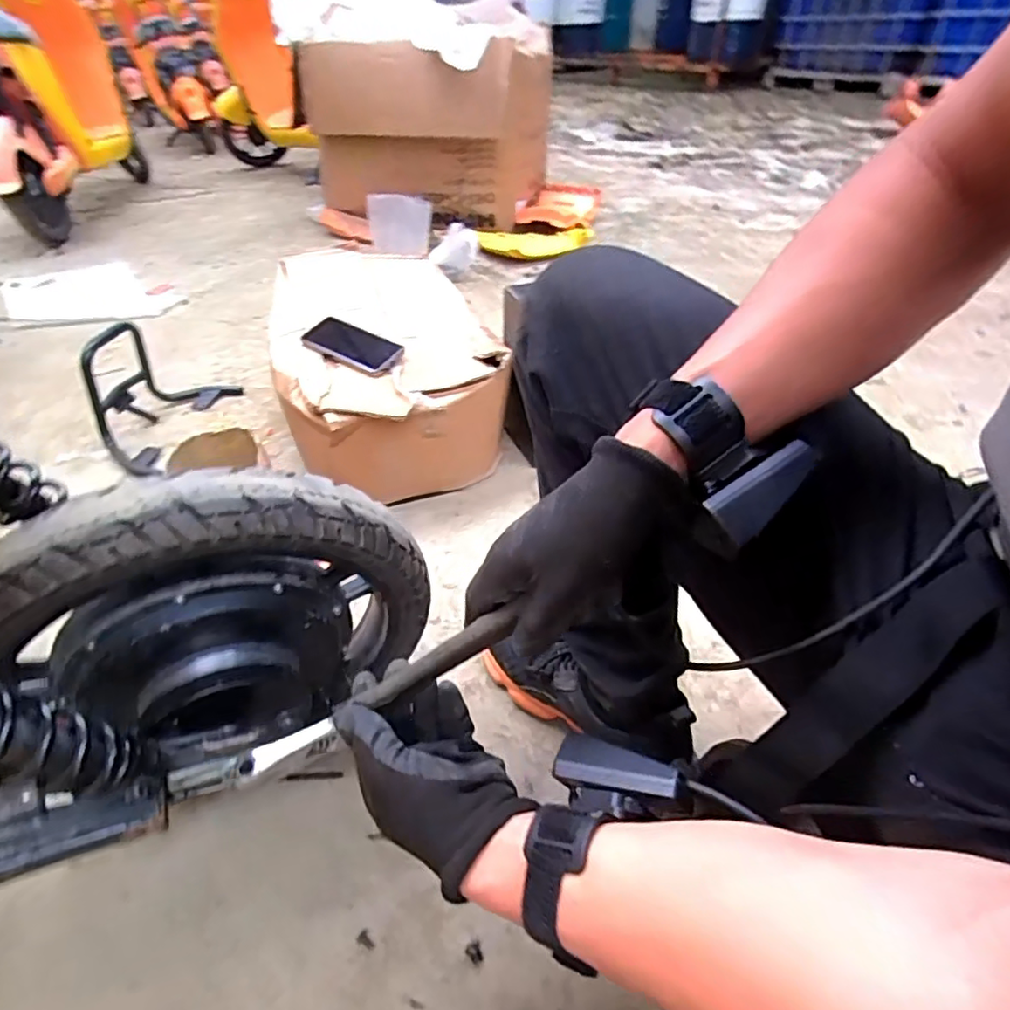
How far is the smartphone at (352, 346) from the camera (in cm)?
96.7
